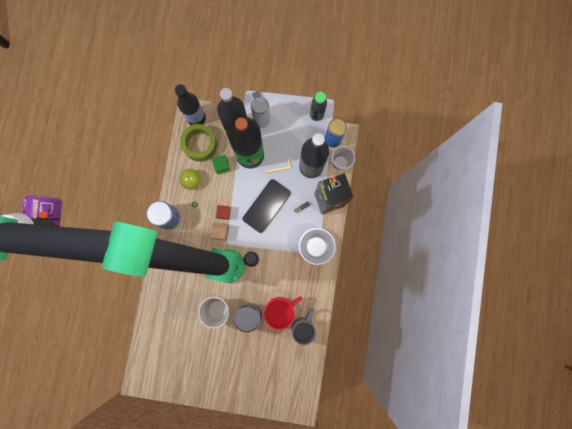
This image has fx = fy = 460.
the block at 223,212 depth value (cm) ... 139
point 224,274 depth value (cm) ... 122
the can at 335,132 depth value (cm) ... 132
the bottle at 189,106 depth value (cm) ... 130
point 503,138 depth value (cm) ... 236
